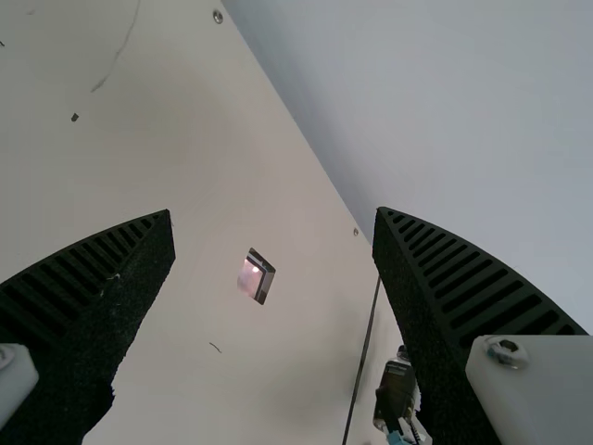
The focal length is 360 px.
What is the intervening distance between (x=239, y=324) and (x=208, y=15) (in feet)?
1.145

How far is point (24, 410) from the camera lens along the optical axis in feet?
0.202

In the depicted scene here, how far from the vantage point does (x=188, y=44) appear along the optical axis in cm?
36.5

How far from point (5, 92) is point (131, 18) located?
12.7 centimetres

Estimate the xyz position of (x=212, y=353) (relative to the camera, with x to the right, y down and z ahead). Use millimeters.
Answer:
(-92, 149, 393)

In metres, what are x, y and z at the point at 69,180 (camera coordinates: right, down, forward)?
(-0.172, -0.028, 0.272)

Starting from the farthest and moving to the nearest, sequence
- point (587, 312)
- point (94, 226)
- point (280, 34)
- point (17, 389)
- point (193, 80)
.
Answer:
1. point (587, 312)
2. point (280, 34)
3. point (193, 80)
4. point (94, 226)
5. point (17, 389)

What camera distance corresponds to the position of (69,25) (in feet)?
0.890

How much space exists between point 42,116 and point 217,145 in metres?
0.172

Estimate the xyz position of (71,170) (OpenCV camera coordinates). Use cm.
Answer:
(-17.2, -3.5, 27.4)

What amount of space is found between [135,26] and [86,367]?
12.80 inches

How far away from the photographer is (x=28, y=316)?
2.98 inches

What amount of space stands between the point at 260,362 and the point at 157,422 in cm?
15.2

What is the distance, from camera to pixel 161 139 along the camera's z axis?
0.341m

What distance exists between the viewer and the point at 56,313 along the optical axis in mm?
78

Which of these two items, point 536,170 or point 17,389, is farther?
point 536,170

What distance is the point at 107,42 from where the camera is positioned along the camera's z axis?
0.296 metres

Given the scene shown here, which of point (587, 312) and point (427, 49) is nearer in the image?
point (427, 49)

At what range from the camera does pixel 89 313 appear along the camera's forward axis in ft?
0.262

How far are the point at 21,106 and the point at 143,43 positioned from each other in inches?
4.82

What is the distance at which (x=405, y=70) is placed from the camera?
0.463 meters

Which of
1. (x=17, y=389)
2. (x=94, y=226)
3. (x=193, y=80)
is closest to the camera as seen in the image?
(x=17, y=389)

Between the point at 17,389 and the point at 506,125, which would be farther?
the point at 506,125
